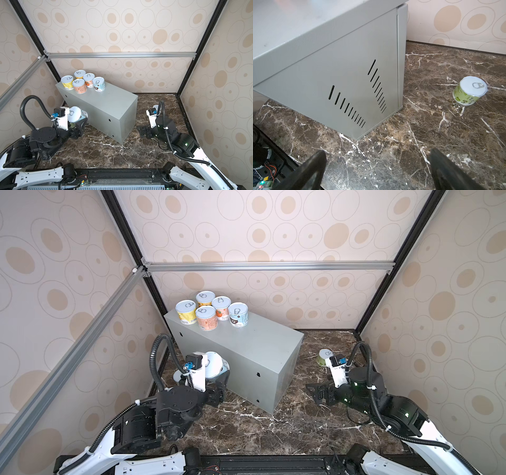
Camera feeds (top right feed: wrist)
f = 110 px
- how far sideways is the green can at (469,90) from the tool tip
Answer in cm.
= right: 30.0
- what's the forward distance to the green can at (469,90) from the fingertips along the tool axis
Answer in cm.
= 24.7
